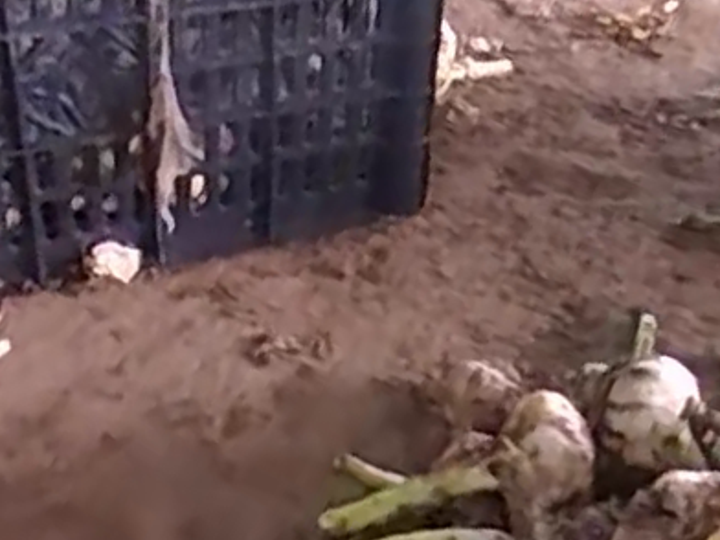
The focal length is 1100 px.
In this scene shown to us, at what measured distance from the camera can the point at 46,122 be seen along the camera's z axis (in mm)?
593

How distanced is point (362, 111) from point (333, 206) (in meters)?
0.065

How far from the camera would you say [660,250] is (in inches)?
28.48

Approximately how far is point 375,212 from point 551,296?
128 millimetres

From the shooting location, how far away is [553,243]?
0.724 metres

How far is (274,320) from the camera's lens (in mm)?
644

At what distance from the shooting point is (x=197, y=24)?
1.944 feet

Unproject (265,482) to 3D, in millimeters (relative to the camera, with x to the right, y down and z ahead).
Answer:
(-47, 105, 552)

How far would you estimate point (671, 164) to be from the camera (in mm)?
824

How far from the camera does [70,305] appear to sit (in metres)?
0.639

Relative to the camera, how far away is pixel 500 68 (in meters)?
0.924

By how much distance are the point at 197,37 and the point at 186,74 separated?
0.077 ft

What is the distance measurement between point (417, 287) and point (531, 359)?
0.269ft

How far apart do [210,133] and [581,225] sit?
0.267 meters

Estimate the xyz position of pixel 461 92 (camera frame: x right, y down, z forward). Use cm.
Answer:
(8.2, -14.3, 87.8)

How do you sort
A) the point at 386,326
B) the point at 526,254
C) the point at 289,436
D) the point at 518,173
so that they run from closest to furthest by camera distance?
the point at 289,436, the point at 386,326, the point at 526,254, the point at 518,173

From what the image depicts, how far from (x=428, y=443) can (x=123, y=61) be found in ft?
0.854

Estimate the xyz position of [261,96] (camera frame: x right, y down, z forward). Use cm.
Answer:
(-5.7, -10.2, 63.5)

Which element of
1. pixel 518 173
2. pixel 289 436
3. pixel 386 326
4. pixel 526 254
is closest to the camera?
pixel 289 436

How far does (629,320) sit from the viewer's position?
0.660 metres

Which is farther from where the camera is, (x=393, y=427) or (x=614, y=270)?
(x=614, y=270)

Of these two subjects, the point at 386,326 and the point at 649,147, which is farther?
the point at 649,147

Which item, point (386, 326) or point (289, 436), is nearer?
point (289, 436)
